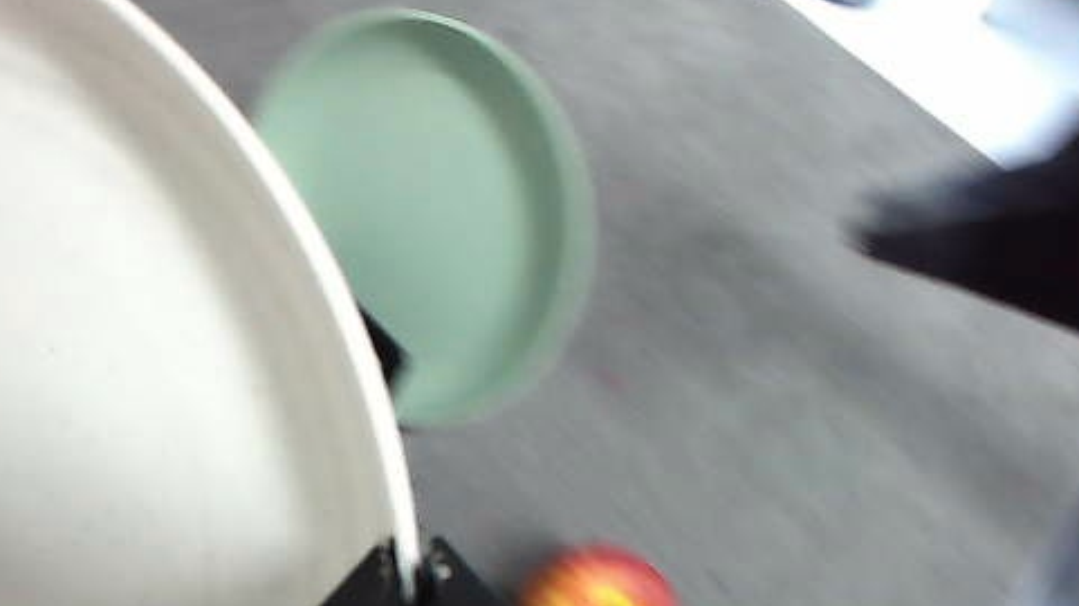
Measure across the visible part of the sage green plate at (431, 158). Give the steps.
True span: about 19.3 cm
Edge pixels: (358, 15), (536, 377)
Apparent span = sqrt((536 - 358)^2 + (377 - 15)^2) = 403 px
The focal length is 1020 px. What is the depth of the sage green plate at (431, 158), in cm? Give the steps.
Distance = focal length * true span / apparent span = 1020 * 19.3 / 403 = 48.8 cm
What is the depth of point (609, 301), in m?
0.651
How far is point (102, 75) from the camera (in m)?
0.147
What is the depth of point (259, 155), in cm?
13.4
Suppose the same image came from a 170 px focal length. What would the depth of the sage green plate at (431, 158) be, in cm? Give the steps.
Distance = focal length * true span / apparent span = 170 * 19.3 / 403 = 8.1 cm
